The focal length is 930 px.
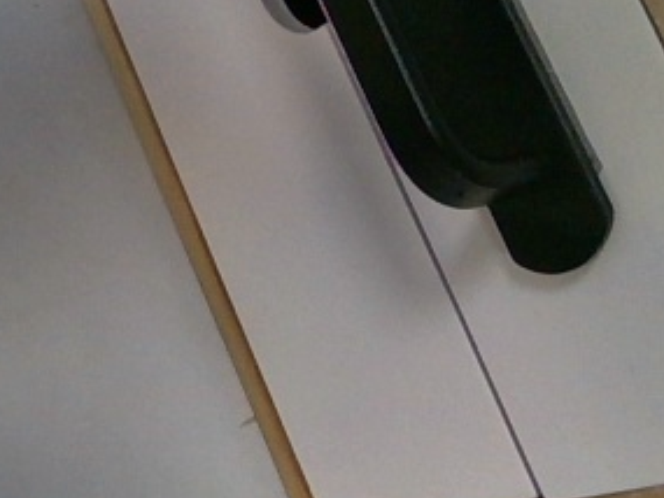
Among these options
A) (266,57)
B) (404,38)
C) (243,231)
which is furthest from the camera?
(243,231)

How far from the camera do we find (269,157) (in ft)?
0.95

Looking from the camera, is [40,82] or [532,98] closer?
[532,98]

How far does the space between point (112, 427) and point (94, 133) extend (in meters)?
0.11

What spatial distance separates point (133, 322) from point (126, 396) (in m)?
0.03

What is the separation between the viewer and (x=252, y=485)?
0.32m

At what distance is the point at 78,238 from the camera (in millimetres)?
321

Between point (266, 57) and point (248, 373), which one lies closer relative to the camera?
point (266, 57)

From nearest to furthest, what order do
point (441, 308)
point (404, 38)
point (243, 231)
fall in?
point (404, 38)
point (441, 308)
point (243, 231)

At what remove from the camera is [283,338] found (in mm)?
308

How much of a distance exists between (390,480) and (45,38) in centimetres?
20.4

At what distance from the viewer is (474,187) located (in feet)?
0.64

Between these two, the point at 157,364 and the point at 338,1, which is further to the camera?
the point at 157,364

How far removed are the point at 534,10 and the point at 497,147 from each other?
3.2cm

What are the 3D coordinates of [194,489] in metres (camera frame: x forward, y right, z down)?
(0.312, -0.047, 0.082)

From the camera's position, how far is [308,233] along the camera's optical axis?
0.932 ft

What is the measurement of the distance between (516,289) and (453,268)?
1.9 centimetres

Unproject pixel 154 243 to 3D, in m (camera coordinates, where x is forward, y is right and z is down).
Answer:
(0.336, -0.065, -0.002)

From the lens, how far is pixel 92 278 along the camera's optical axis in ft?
1.04

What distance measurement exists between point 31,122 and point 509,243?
0.19 m

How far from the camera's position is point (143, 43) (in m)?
0.33

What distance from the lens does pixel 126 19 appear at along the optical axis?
336mm

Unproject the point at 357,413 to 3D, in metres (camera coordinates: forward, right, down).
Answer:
(0.286, 0.007, 0.051)
